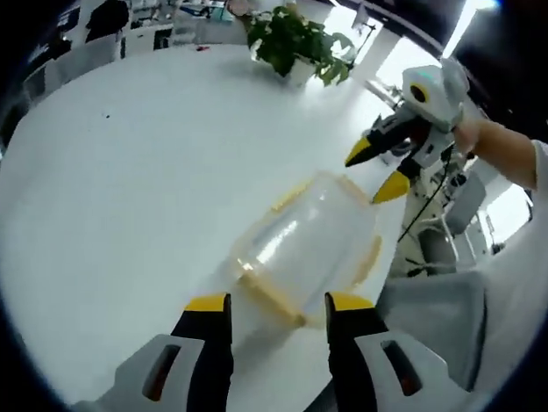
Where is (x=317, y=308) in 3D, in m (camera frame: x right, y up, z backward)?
(0.053, -0.125, -0.199)

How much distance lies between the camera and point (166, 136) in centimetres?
25.9

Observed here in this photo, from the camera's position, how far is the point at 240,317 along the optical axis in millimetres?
168

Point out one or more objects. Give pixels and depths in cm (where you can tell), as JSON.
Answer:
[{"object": "clear plastic food container", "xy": [305, 246]}, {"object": "potted plant", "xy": [296, 41]}, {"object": "white table", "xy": [125, 170], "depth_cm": 20.2}]

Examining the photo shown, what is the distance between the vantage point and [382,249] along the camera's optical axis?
0.290m

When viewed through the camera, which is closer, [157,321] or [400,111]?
[157,321]

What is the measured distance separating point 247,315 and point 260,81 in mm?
621

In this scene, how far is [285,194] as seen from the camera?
10.93 inches

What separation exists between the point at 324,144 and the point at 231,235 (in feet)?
1.006

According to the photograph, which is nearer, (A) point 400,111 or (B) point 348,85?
(A) point 400,111

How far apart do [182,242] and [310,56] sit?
61.8 centimetres

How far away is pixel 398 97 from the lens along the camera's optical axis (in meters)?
2.628

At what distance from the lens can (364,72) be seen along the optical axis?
12.215 ft

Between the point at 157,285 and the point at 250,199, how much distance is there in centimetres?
16.0

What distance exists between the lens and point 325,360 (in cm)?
16.2

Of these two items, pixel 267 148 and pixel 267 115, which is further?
pixel 267 115

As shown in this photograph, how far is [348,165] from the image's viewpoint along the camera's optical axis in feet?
0.793

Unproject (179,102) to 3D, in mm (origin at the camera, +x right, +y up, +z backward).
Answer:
(-207, 224, -320)
